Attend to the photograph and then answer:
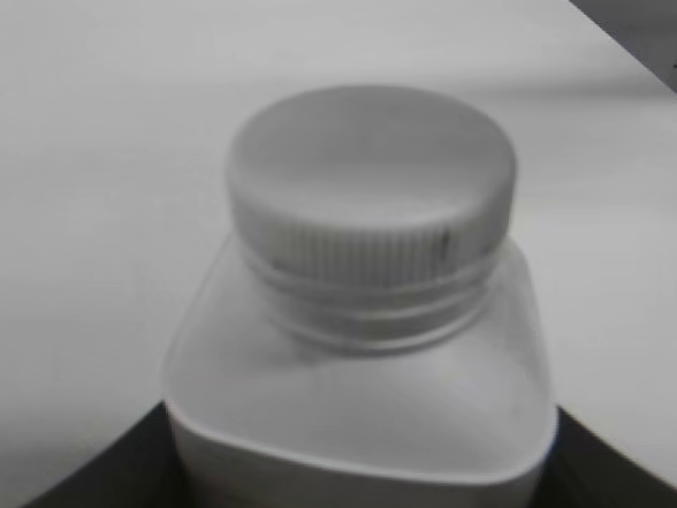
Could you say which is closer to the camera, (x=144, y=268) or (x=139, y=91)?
(x=144, y=268)

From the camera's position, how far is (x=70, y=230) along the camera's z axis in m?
0.22

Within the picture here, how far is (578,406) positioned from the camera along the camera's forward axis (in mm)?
170

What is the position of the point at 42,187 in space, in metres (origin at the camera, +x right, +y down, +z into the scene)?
(-0.126, -0.029, 0.243)

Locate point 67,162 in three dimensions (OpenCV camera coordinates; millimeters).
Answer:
(-122, -41, 256)

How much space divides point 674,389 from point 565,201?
0.09 metres

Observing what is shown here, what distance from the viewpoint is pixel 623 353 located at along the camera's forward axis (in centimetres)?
18.5

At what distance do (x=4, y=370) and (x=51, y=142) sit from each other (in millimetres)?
131

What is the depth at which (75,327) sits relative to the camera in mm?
189

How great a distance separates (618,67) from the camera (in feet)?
1.10

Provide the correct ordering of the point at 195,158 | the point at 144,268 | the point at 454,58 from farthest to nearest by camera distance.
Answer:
the point at 454,58 → the point at 195,158 → the point at 144,268

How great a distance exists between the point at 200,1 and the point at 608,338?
35.0 cm

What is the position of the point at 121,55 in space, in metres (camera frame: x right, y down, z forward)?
(-0.129, -0.118, 0.335)

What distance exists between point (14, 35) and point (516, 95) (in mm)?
308

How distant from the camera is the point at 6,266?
20.9cm

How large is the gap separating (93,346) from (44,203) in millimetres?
84

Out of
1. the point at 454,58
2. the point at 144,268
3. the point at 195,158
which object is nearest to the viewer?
the point at 144,268

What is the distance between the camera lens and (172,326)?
189 mm

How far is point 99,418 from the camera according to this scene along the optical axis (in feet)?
0.54

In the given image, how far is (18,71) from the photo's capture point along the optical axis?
12.52 inches

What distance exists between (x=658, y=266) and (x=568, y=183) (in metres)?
0.06

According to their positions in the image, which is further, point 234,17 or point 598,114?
point 234,17

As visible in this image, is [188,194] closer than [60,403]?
No
